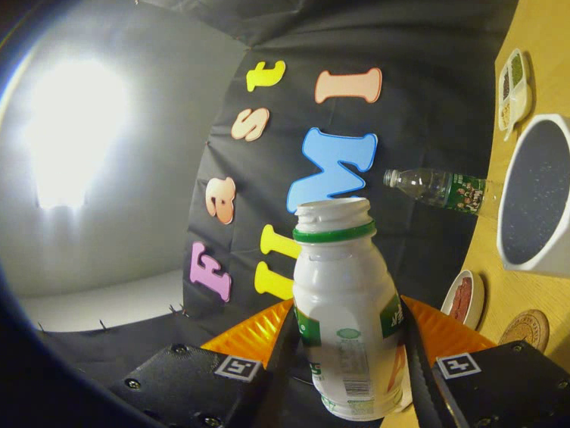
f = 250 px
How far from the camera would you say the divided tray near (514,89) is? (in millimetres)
231 mm
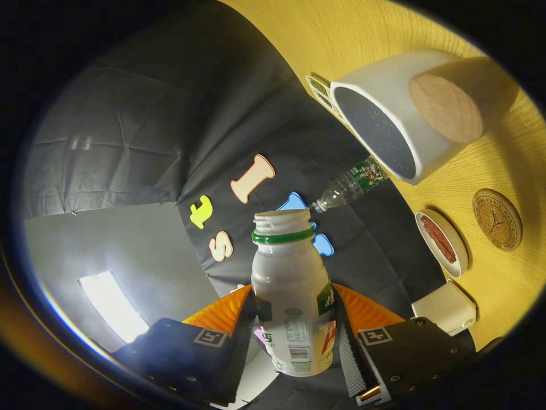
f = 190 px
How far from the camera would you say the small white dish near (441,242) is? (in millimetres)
256 mm
